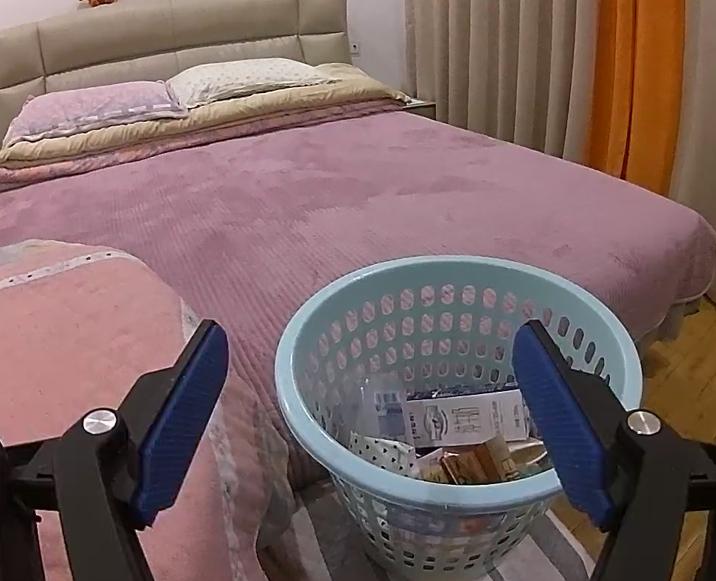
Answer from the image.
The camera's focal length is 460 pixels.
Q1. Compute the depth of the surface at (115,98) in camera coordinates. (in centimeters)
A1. About 144.1 centimeters.

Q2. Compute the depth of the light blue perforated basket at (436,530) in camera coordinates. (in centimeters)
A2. About 27.9 centimeters.

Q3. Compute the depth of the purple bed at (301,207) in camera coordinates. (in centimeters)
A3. About 100.2 centimeters.

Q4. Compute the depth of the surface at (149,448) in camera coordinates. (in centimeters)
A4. About 8.1 centimeters.

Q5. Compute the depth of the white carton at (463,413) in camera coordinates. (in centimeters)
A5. About 43.6 centimeters.

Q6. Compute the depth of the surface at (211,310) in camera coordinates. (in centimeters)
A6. About 68.1 centimeters.

